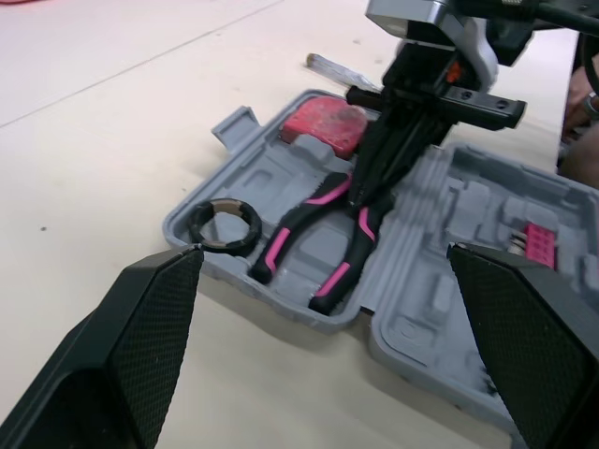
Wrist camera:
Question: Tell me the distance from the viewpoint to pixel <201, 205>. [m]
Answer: 0.22

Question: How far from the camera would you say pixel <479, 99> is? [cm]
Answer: 20

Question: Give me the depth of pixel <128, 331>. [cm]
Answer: 6

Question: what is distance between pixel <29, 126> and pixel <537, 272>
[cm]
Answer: 34

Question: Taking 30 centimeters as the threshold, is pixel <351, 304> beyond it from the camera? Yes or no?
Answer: no

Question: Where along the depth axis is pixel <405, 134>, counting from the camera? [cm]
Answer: 22

